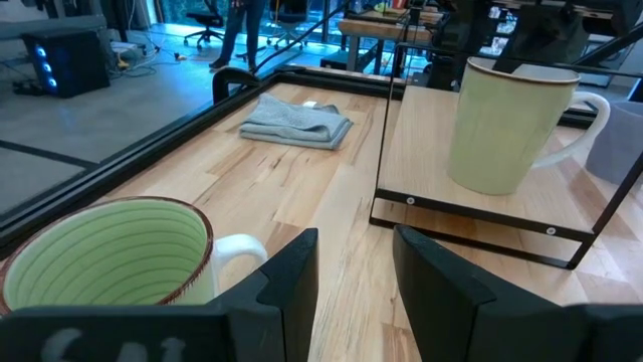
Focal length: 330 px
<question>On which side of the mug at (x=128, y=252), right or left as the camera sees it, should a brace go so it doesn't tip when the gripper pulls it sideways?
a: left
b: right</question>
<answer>b</answer>
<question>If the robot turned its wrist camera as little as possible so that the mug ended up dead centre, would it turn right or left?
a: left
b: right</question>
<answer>a</answer>
